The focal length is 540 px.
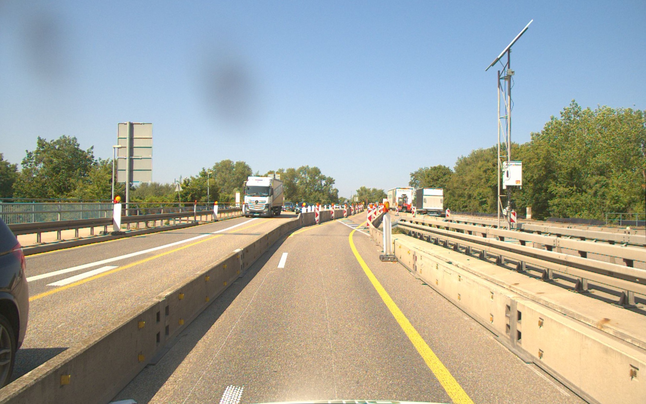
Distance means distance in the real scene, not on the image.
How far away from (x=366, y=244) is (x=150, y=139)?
2231 cm

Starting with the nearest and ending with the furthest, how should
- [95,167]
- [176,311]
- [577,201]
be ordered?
[176,311] → [95,167] → [577,201]

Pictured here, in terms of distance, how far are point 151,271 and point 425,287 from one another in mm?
5950

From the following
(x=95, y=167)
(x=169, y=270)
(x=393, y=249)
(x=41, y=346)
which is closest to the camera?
(x=41, y=346)

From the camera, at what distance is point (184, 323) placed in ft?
20.4

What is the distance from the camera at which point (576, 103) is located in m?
58.1

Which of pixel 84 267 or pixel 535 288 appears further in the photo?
pixel 84 267

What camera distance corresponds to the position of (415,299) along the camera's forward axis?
880 centimetres

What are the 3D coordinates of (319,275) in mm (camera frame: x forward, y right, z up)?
(11373, -190, -1535)

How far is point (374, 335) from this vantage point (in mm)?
6301

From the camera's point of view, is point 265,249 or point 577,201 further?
point 577,201

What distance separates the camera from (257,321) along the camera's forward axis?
6.90 m

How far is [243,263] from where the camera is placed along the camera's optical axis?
1134 centimetres

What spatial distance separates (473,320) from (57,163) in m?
45.4

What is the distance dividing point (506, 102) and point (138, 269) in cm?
1165

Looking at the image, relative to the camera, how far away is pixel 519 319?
5.81m

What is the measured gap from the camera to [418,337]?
6.25 meters

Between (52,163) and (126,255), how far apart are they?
3488 centimetres

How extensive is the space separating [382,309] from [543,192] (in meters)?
57.5

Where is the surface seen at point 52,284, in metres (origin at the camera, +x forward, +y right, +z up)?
(4.73, -2.40, -0.71)

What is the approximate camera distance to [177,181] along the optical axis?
58.0m

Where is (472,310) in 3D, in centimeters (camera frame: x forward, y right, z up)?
(751, 199, -147)

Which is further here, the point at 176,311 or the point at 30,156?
the point at 30,156
